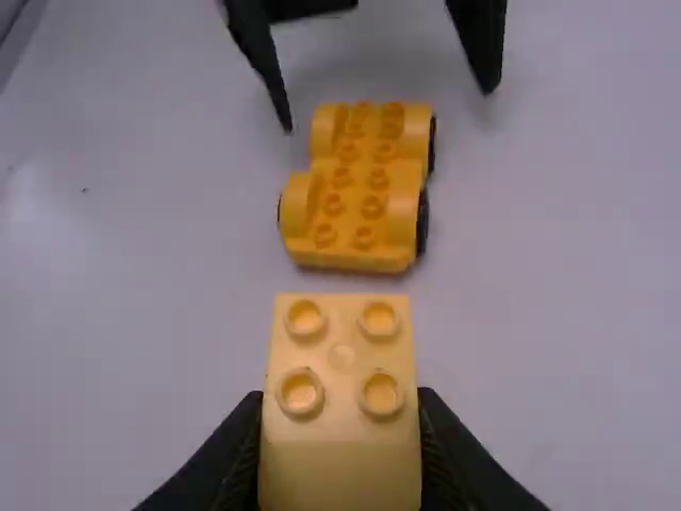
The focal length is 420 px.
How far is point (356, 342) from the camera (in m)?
0.10
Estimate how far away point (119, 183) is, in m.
0.24
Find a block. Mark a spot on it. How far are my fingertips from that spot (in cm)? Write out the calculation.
Where the fingertips would meet: pixel (344, 413), depth ≈ 9.5 cm
Block: pixel (353, 213), depth ≈ 17.5 cm
Forward = object depth - fingertip depth = 17.5 - 9.5 = 8.0 cm
Right of the fingertips ≈ 0.4 cm
Down from the fingertips ≈ -5.5 cm
Straight-line distance = √(forward² + right² + down²) = √(8.0² + 0.4² + (-5.5)²) = 9.7 cm
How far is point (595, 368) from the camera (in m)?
0.15
